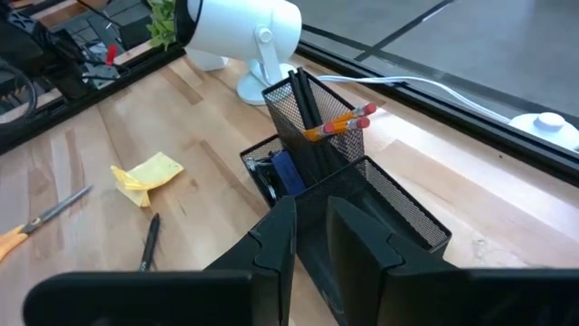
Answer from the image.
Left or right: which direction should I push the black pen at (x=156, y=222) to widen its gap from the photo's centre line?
left

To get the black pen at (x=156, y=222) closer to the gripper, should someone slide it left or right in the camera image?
right

